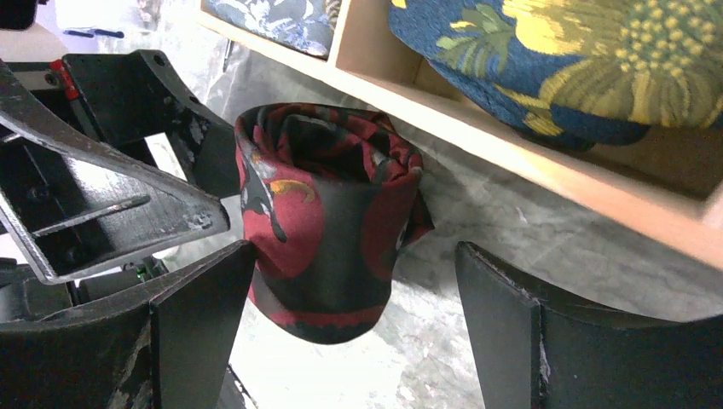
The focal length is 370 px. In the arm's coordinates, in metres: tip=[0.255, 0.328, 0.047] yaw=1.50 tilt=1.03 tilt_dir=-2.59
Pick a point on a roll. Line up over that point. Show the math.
Roll: at (329, 221)
Where the gripper would land: (353, 249)
Error right in the image ≈ 0.015 m, after correcting for the viewing angle (in raw pixels, the point is left of the landing spot)
Error up in the image ≈ 0.016 m
Image right, in the arm's axes = (cos(yaw), sin(yaw)) = (cos(1.50), sin(1.50)) = (0.071, 0.997)
Image up, in the arm's axes = (-sin(yaw), cos(yaw)) = (-0.997, 0.071)
Move = error right * image right + error up * image up = 0.015 * (0.071, 0.997) + 0.016 * (-0.997, 0.071) = (-0.015, 0.016) m
New position = tip + move = (0.255, 0.328) + (-0.015, 0.016) = (0.240, 0.344) m
Distance to move = sqrt((-0.015)^2 + 0.016^2) = 0.022 m
Lined up before moving (within 0.02 m)? 0.022 >= 0.02, so no
